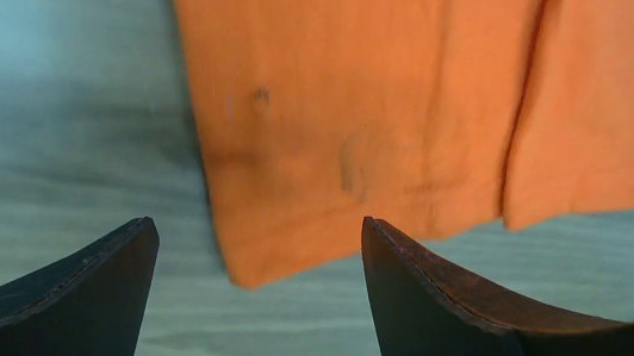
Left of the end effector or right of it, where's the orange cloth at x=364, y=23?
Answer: Right for the orange cloth at x=364, y=23.
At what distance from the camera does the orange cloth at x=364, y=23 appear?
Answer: Its depth is about 15.9 centimeters.
